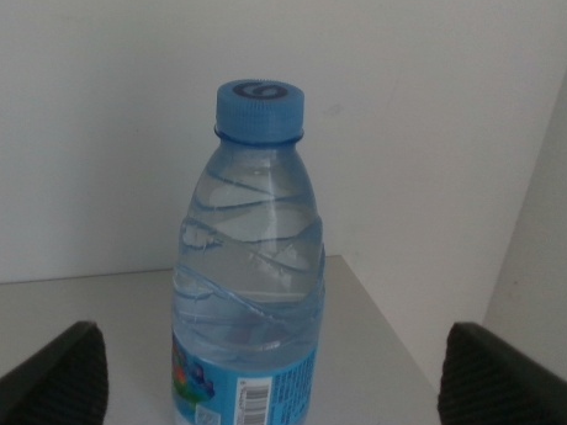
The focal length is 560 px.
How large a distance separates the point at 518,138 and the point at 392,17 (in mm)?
133

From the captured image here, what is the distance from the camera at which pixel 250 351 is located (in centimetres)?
21.8

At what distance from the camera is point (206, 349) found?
0.715 ft

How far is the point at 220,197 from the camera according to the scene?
0.204 meters

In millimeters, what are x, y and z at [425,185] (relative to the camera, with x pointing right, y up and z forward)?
(98, 19, 394)

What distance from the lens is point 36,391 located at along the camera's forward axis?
0.273ft

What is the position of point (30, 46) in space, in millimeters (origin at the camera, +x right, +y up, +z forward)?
(-130, 86, 281)

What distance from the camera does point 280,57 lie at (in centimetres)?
32.1

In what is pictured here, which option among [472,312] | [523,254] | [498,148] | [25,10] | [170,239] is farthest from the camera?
[472,312]

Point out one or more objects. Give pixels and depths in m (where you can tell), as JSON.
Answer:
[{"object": "blue cap", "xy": [261, 110], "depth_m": 0.194}, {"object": "small clear water bottle", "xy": [253, 266]}]

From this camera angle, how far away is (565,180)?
0.383 metres

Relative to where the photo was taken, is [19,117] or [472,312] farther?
[472,312]

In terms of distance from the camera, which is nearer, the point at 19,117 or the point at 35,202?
the point at 19,117

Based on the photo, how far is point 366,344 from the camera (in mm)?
338

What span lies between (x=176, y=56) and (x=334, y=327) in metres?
0.187

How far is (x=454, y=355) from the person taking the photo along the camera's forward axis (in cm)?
11.3

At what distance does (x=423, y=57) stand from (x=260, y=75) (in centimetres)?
10.1

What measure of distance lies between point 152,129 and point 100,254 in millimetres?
94
